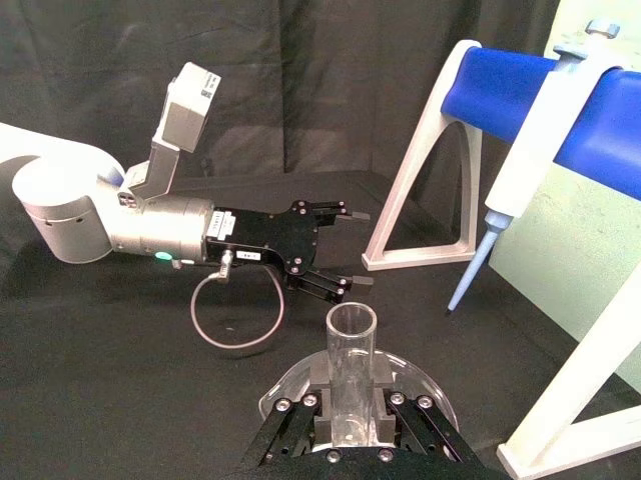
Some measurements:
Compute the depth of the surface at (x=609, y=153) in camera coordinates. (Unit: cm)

The surface at (x=609, y=153) sits about 25.5 cm away.

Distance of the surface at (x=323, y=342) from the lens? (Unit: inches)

15.6 in.

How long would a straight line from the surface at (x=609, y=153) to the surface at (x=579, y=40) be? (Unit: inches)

Roughly 22.5 in in a straight line.

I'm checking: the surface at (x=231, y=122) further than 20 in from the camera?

Yes.

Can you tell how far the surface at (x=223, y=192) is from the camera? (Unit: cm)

Its depth is about 70.1 cm.

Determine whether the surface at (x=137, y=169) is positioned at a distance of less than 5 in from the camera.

No.

